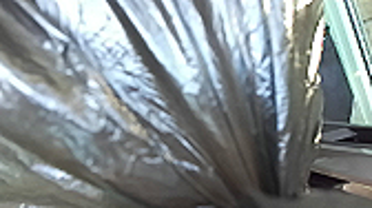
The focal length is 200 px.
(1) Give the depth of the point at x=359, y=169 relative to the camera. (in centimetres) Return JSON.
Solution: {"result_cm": 20.0}
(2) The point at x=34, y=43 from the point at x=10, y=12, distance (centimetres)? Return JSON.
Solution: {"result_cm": 1.6}
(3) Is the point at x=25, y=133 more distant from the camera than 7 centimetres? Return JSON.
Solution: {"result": true}
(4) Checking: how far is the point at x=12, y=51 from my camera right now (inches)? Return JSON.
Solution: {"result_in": 3.7}
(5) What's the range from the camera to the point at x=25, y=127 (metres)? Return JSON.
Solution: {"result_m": 0.102}
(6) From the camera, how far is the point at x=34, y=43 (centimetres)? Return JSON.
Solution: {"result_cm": 9.7}
